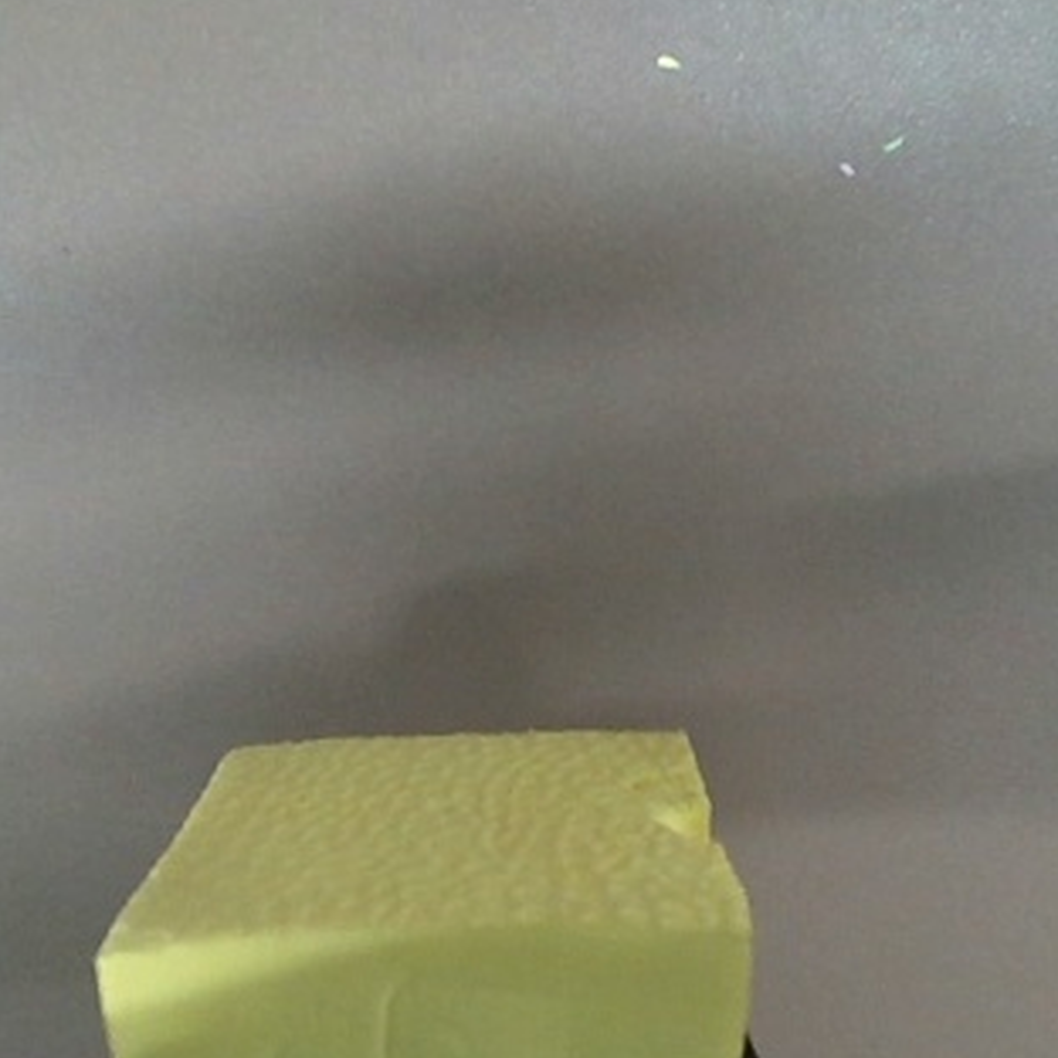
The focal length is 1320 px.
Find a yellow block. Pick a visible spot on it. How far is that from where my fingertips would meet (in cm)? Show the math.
Where the fingertips would meet: at (456, 1005), depth ≈ 16.4 cm
Yellow block: at (425, 978), depth ≈ 11.3 cm
Forward = object depth − fingertip depth = 11.3 − 16.4 = -5.1 cm
Right of the fingertips ≈ 0.1 cm
Down from the fingertips ≈ -2.1 cm
Distance = √(forward² + right² + down²) = √((-5.1)² + 0.1² + (-2.1)²) = 5.5 cm
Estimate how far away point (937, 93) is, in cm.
22.0
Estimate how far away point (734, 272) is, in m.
0.234
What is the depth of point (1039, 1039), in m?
0.267
